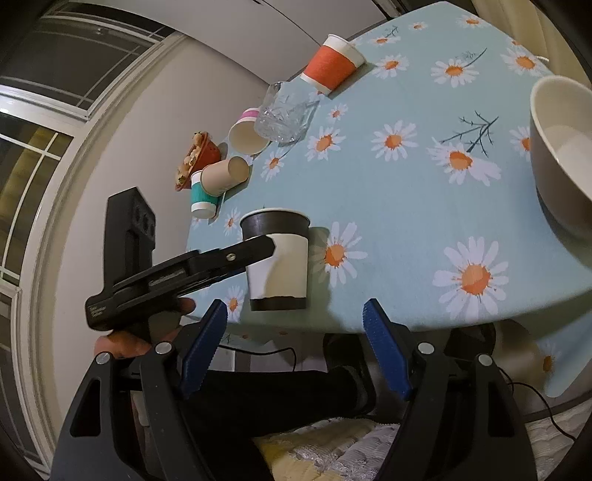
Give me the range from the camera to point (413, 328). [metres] I'd say 0.146m.
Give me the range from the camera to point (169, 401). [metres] I'd say 0.047m.
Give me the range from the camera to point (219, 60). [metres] I'd say 1.110m.
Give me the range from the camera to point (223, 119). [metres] I'd say 1.083m.
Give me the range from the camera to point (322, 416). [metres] I'd say 0.389m.
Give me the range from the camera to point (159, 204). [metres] I'd say 0.770m.
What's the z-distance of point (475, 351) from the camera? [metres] The depth is 0.316m.
